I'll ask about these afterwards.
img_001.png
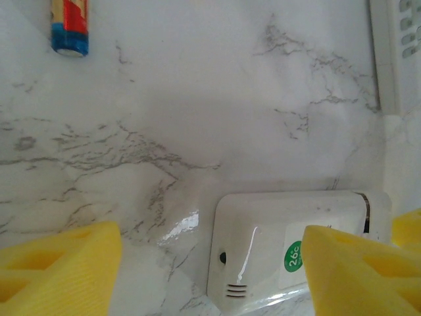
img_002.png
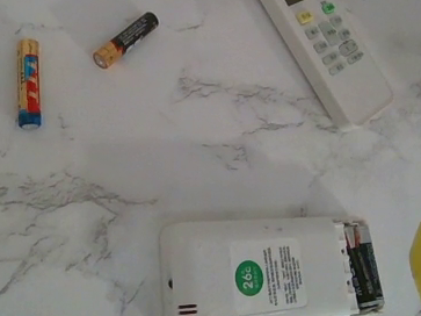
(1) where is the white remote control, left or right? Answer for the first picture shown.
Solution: right
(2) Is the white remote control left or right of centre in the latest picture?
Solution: right
